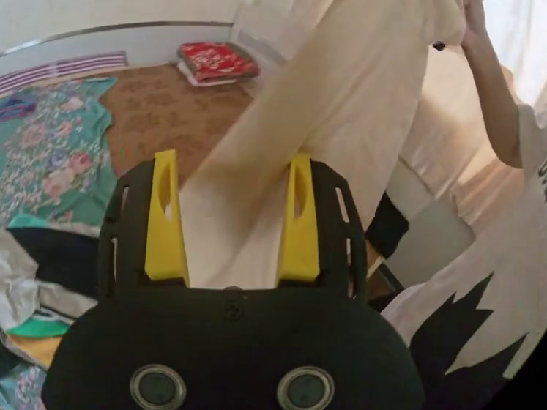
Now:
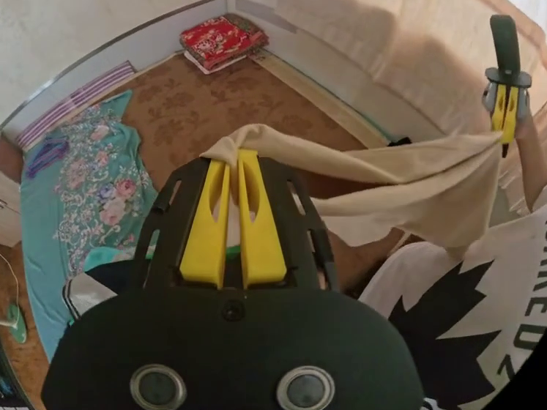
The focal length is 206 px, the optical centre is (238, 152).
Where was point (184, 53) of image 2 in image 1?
[179, 63]
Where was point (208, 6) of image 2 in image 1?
[213, 30]
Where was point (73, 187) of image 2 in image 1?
[24, 148]
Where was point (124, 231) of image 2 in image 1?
[63, 206]
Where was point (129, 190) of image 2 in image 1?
[84, 165]
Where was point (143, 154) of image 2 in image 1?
[110, 136]
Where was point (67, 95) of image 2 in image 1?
[53, 61]
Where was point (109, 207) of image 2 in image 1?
[55, 176]
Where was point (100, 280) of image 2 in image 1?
[19, 240]
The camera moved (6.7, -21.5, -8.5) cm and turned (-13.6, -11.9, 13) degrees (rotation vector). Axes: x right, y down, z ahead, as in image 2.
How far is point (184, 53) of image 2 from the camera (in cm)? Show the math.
In image 1: (179, 63)
Lens distortion: too large to triangulate
Depth ≈ 171.2 cm
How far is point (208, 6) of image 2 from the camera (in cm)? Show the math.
In image 1: (213, 30)
Lens distortion: too large to triangulate
Depth ≈ 166.5 cm
